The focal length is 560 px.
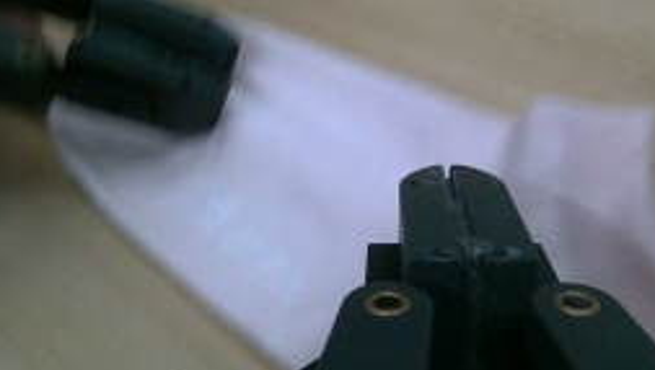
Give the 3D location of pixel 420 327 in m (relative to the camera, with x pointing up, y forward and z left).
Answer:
(-0.017, 0.067, -0.011)

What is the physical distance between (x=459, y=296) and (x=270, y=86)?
12.1 centimetres

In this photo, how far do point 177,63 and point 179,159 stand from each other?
31 millimetres

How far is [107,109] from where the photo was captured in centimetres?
16.4

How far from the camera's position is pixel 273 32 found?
19.3 cm

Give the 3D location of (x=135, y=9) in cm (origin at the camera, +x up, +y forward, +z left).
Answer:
(4.7, 15.9, 5.1)

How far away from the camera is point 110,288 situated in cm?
16.6

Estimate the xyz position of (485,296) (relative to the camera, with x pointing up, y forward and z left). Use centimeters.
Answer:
(-1.5, 7.6, -2.2)

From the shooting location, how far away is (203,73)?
0.558 ft

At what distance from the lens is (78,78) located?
0.158m

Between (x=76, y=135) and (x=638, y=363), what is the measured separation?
18.5 cm

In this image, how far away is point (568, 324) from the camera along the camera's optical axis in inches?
2.58

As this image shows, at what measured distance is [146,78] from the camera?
0.156 m

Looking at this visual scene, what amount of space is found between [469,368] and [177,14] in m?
0.133

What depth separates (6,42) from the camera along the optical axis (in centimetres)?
14.6

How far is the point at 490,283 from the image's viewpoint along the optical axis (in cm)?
7.5
